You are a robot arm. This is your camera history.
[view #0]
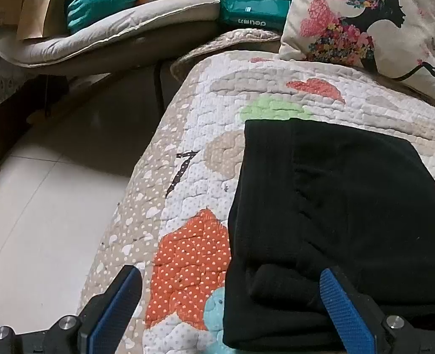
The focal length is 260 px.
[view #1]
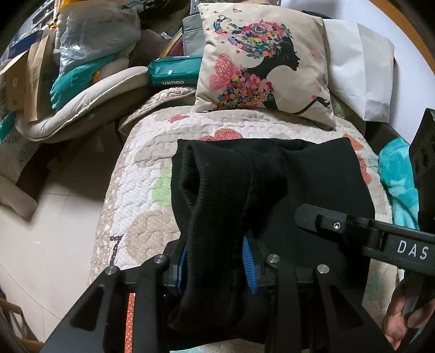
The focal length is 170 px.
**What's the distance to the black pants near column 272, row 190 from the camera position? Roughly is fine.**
~11 cm

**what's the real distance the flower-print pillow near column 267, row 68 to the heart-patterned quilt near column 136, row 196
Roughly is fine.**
~36 cm

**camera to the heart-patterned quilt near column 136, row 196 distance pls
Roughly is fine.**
~23 cm

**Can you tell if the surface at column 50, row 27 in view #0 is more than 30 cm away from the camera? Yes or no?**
Yes

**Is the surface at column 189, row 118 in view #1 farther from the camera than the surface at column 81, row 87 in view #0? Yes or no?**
No

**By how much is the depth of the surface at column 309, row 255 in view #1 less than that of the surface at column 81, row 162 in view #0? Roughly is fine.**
68 cm

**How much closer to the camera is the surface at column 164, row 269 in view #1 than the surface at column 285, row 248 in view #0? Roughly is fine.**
7 cm

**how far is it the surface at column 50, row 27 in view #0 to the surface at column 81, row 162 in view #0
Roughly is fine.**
~45 cm

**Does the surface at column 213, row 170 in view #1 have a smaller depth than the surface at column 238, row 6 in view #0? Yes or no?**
Yes

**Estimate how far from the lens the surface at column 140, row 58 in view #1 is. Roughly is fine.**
~49 cm

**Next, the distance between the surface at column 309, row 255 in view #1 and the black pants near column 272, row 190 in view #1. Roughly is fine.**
~6 cm

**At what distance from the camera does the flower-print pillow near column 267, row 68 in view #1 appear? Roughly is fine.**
~29 cm

